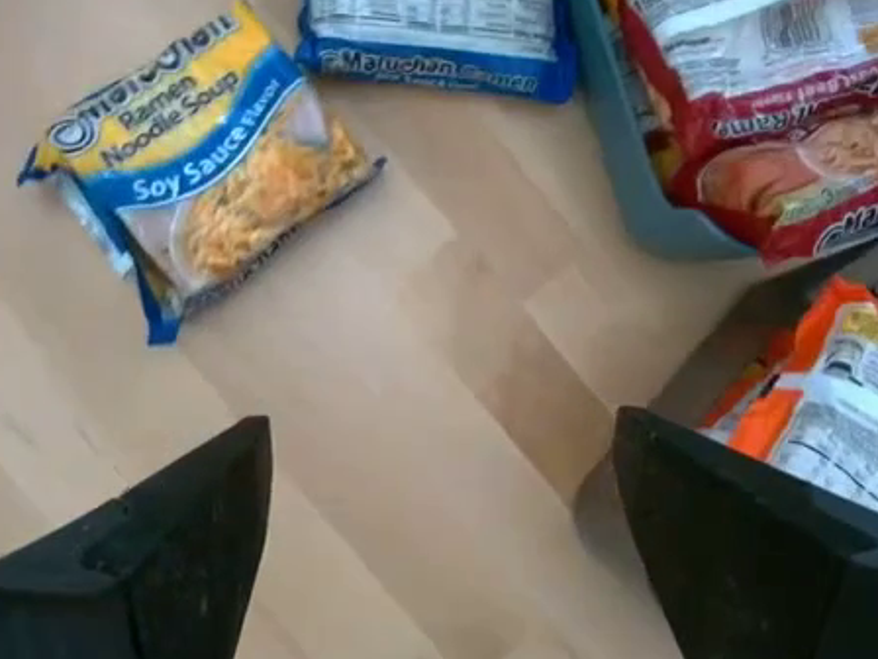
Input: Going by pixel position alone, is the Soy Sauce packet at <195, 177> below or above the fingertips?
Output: above
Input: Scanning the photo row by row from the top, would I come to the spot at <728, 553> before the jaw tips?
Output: nope
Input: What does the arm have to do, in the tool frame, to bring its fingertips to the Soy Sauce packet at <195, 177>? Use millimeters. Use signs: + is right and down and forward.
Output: (-90, -27, 184)
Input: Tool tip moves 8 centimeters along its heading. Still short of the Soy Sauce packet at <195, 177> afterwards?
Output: yep
